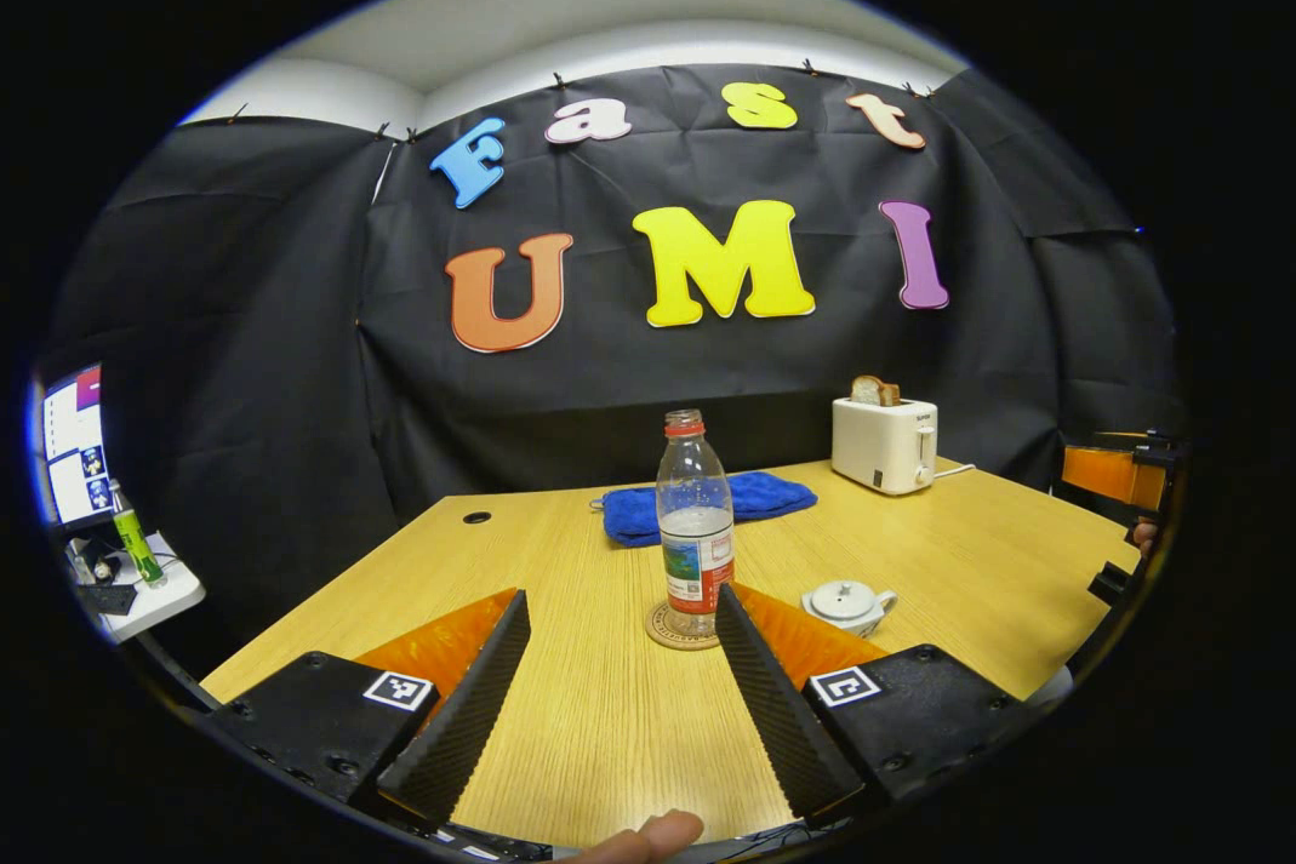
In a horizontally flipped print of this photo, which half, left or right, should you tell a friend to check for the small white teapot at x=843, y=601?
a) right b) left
b) left
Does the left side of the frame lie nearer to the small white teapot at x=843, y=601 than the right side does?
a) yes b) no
b) no
